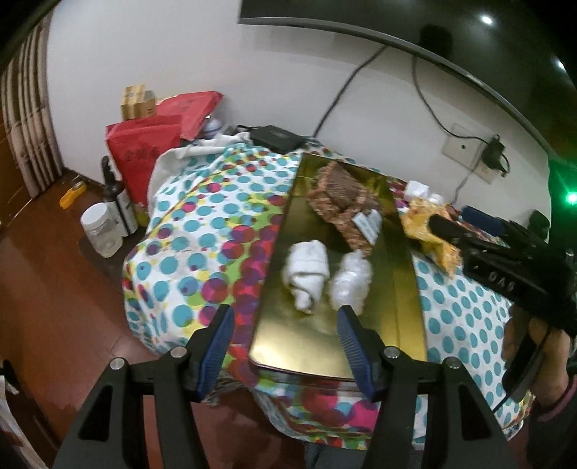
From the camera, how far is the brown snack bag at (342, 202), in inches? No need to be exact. It's roughly 10 in from the lens.
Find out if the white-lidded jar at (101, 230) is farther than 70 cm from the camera No.
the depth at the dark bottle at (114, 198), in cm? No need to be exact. The dark bottle at (114, 198) sits about 35 cm away.
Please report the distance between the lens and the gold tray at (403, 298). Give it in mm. Looks like 223 mm.
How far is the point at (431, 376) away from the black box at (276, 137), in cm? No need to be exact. roughly 51 cm
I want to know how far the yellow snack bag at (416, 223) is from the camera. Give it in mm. 304 mm, roughly.
